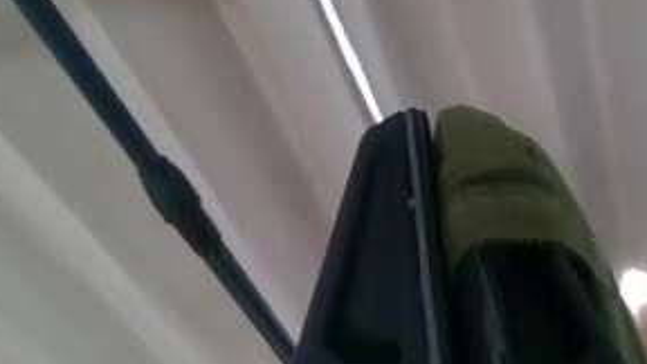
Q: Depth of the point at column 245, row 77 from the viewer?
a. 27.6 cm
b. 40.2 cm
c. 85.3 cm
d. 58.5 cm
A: c. 85.3 cm
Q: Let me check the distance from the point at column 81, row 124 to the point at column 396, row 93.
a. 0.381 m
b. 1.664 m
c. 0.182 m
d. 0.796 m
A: a. 0.381 m
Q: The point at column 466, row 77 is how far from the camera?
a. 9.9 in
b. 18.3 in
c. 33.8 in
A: c. 33.8 in
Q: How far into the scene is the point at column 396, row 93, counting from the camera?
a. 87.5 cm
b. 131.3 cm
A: a. 87.5 cm
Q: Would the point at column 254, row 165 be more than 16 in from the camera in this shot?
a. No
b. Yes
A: b. Yes
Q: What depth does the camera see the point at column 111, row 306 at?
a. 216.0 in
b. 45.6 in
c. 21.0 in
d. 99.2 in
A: b. 45.6 in
